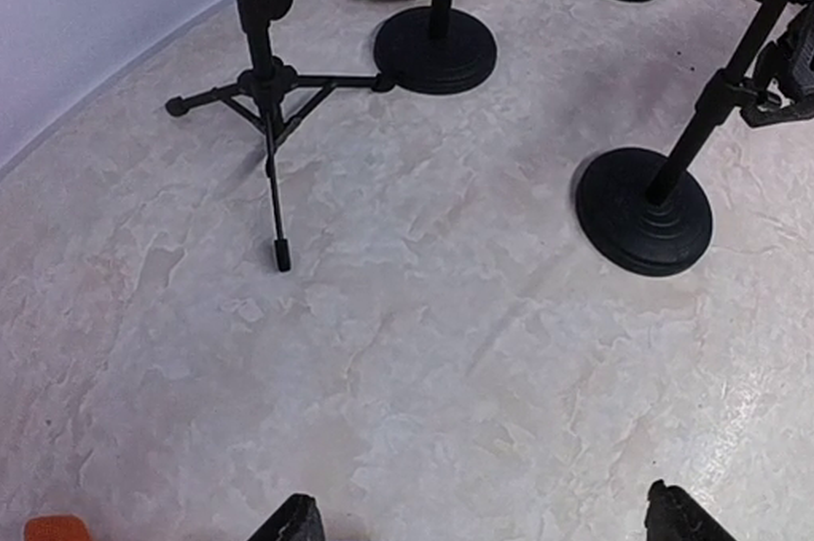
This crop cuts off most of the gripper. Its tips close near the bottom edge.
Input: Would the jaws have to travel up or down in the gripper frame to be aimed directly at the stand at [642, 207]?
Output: Down
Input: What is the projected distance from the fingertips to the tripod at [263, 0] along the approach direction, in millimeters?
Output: 249 mm
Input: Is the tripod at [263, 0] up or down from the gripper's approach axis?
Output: Up
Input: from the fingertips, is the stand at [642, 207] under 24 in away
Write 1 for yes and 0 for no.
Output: 1
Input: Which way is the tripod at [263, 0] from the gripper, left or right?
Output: Left
